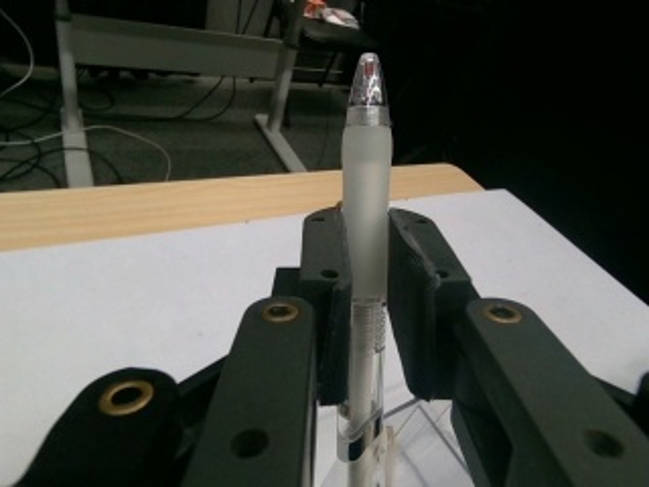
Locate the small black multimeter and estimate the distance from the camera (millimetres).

I can't spot any small black multimeter.

